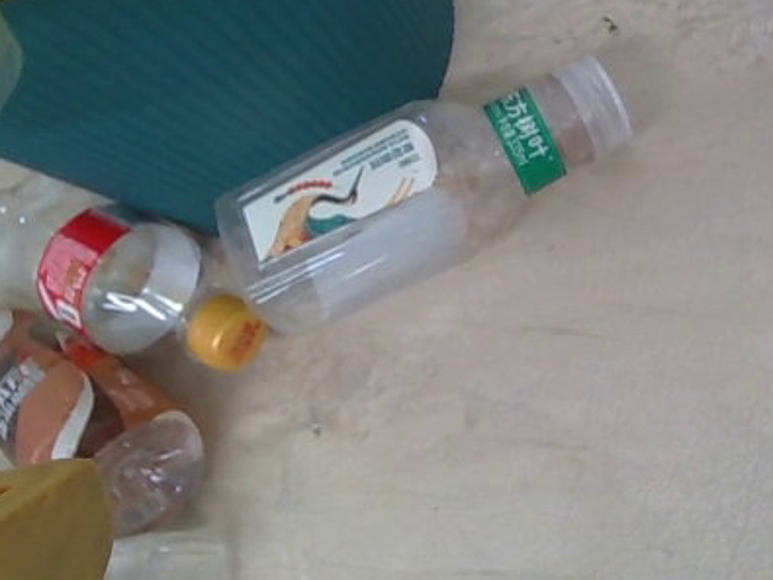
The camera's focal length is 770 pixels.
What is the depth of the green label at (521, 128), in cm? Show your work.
Real span ≈ 3.8 cm
Edges: (505, 97), (549, 182)
Apparent span = √((549 − 505)² + (182 − 97)²) = 96 px
Depth = focal length × real span / apparent span = 770 × 3.8 / 96 = 30.5 cm
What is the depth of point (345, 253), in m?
0.288
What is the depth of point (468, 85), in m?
0.364
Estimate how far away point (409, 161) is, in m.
0.288
